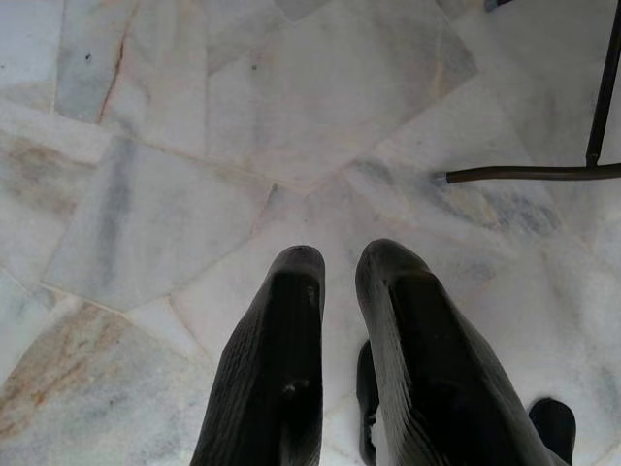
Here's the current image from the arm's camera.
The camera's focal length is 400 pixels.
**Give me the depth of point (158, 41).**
about 85.6 cm

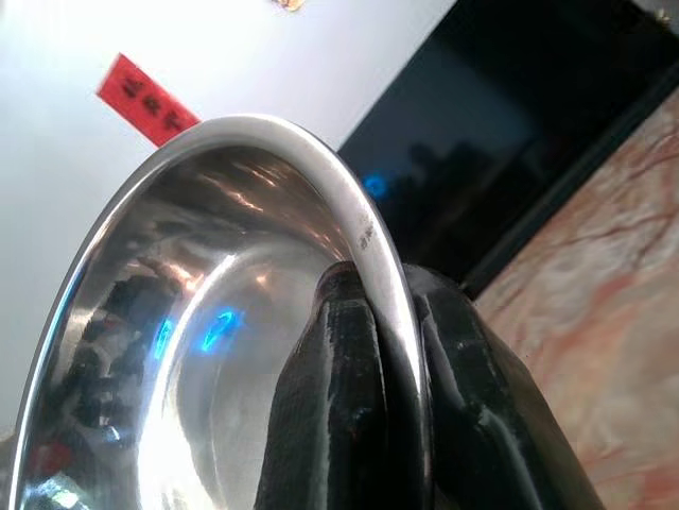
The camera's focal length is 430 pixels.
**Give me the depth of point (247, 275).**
about 15.6 cm

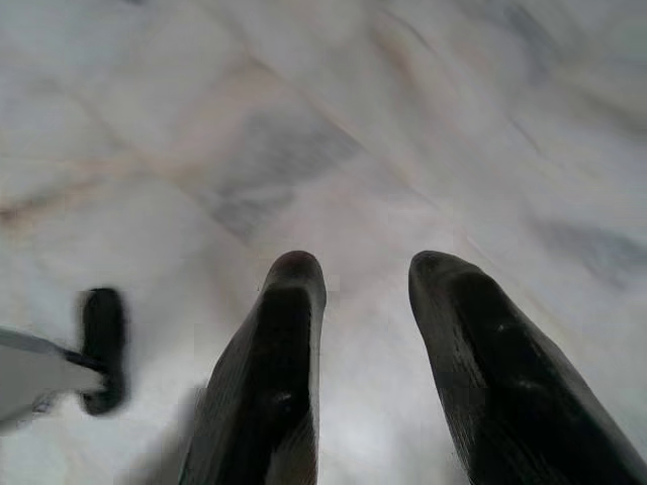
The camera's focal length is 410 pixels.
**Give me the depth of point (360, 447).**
about 60.3 cm

